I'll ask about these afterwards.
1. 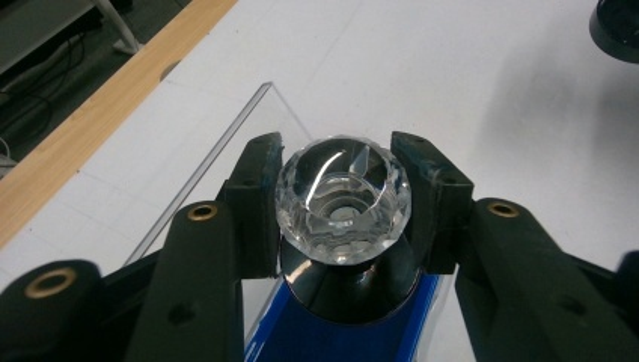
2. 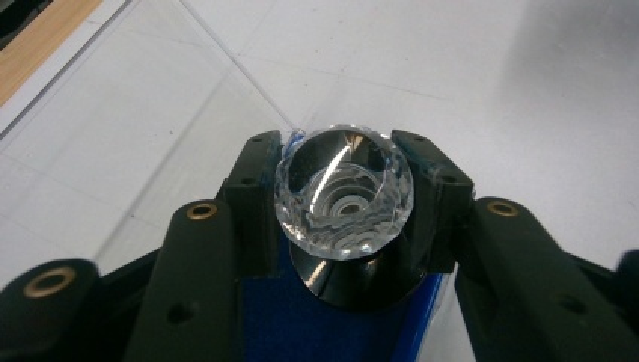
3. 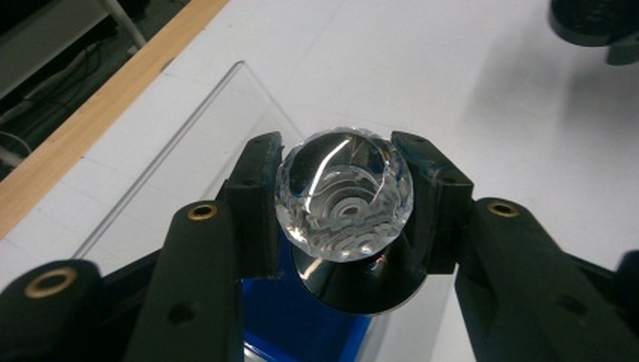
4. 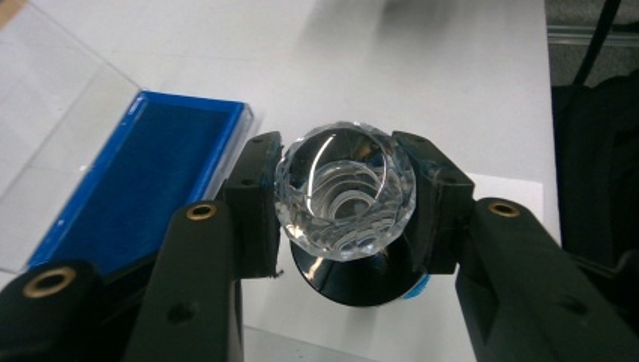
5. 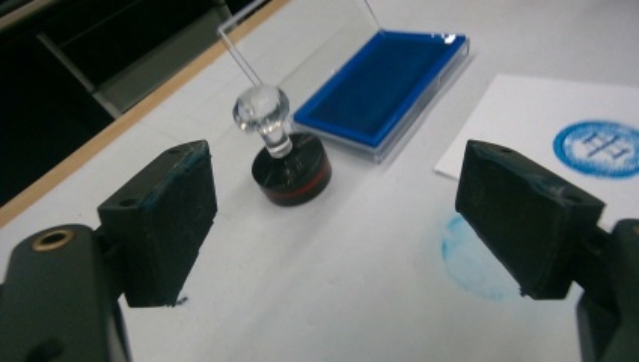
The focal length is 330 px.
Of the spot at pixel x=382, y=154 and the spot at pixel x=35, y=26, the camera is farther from the spot at pixel x=35, y=26.
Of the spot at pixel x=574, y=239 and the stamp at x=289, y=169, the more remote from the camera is the stamp at x=289, y=169.
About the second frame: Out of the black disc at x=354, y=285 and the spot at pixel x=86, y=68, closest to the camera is the black disc at x=354, y=285.
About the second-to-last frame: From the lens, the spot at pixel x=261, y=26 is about 27.5 cm away.
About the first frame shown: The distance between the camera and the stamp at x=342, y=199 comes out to 9.2 cm.
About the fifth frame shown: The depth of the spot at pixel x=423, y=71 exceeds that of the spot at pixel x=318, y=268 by 6.7 cm.
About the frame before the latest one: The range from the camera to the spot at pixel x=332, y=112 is 22.2 cm.
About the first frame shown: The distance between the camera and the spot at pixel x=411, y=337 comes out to 17.2 cm.
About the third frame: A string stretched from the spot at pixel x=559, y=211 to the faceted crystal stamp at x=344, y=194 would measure 18.3 cm.
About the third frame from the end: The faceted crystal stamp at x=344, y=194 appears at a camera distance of 9.1 cm.
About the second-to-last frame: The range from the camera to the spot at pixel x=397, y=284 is 9.9 cm.
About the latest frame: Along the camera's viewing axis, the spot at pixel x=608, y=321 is 6.0 cm out.
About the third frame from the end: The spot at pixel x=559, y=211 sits 20.3 cm from the camera.
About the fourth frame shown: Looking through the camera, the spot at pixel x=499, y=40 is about 23.1 cm away.
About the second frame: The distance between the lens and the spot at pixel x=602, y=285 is 6.8 cm.
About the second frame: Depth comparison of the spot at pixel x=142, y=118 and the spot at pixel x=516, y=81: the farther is the spot at pixel x=142, y=118.
